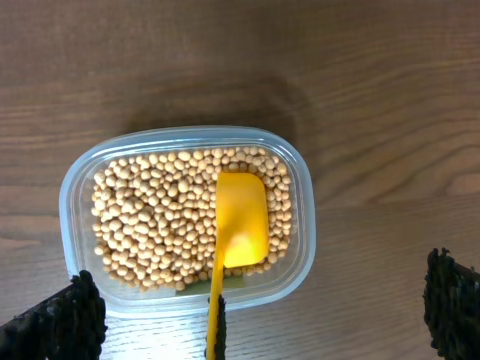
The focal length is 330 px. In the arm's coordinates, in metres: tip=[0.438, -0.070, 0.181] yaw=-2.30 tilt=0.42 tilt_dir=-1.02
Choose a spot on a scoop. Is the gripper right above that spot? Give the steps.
Scoop: at (240, 194)
Going straight down, the gripper lands at: (230, 229)
Gap right in the picture ≈ 0.007 m
Gap up in the picture ≈ 0.021 m
Picture right, in the arm's axes = (cos(yaw), sin(yaw)) = (cos(-2.30), sin(-2.30)) = (-0.666, -0.746)
Picture up, in the arm's axes = (-sin(yaw), cos(yaw)) = (0.746, -0.666)
Move = gap right × picture right + gap up × picture up = 0.007 × (-0.666, -0.746) + 0.021 × (0.746, -0.666) = (0.011, -0.019) m
New position = tip + move = (0.438, -0.070) + (0.011, -0.019) = (0.449, -0.089) m
Distance to move = √(0.011² + (-0.019)²) = 0.022 m
Lined up (within 0.02 m)? 0.022 ≥ 0.02, so no
